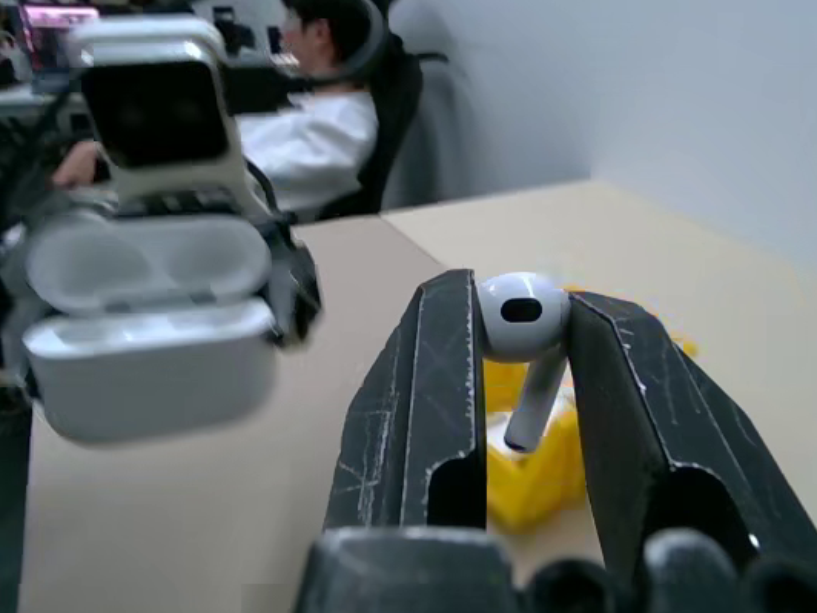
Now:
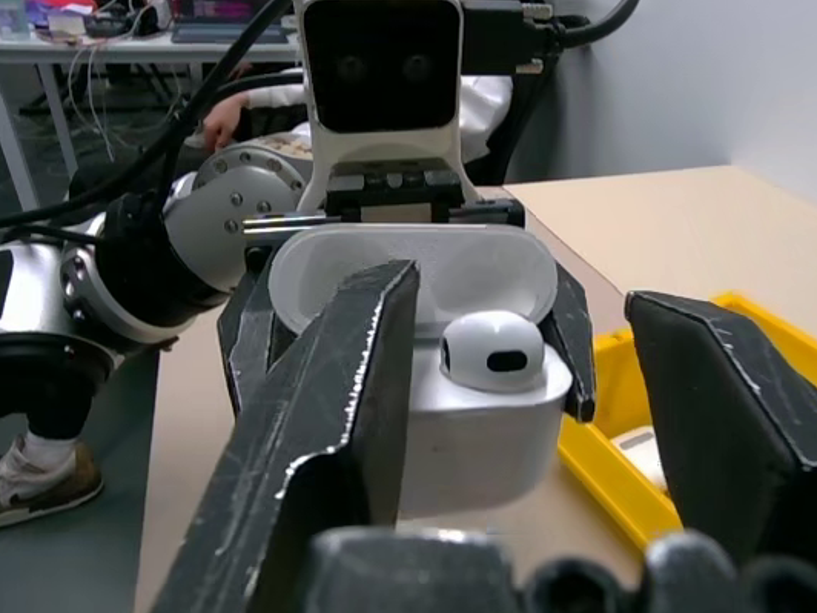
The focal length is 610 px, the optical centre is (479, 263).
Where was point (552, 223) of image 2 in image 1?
[428, 245]
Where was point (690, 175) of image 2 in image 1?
[552, 189]
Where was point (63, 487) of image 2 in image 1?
out of view
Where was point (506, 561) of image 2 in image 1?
on the gripper
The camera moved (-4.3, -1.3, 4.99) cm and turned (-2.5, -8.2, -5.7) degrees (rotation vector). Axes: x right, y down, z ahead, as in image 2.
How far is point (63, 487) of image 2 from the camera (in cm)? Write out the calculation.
Match in image 1: out of view, so can't triangulate
Depth by eye: about 107.4 cm
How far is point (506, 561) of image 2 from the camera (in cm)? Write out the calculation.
Match in image 1: it moves with the camera, so can't triangulate
Depth by eye: about 4.6 cm
